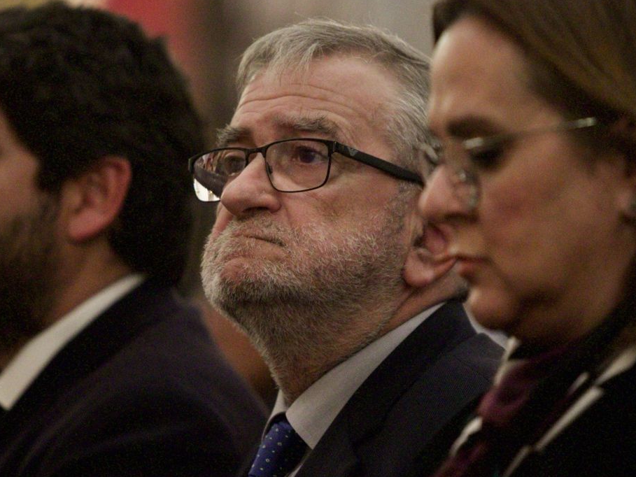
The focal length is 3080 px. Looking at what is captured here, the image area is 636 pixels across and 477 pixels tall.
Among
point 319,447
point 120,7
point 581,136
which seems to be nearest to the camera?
point 581,136

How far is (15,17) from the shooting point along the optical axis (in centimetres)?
656

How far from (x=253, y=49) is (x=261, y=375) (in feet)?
8.84

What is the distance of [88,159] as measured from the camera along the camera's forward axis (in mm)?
6241

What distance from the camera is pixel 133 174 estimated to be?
638cm

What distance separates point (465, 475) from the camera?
3663mm

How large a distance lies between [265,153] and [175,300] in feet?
3.38

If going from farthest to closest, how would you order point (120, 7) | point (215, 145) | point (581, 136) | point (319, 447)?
point (120, 7) > point (215, 145) > point (319, 447) > point (581, 136)

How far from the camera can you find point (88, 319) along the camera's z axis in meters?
6.00

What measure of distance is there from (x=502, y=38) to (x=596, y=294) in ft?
1.12

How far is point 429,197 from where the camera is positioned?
3868 millimetres

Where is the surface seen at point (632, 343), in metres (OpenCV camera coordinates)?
(0.36, 0.12, 3.53)

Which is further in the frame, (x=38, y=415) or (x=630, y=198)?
(x=38, y=415)

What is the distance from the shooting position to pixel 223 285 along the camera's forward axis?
4.94 m

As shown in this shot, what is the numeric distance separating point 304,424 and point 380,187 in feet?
1.45

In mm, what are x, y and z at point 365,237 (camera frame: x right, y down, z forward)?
(77, -2, 4965)

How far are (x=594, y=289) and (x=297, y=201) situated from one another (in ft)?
4.55

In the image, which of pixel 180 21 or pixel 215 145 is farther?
pixel 180 21

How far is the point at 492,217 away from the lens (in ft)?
12.2

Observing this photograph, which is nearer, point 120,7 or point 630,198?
point 630,198

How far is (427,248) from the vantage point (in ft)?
16.6

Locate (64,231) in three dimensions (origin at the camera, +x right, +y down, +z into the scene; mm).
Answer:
(-506, -13, 6144)

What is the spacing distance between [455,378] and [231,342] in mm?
3418
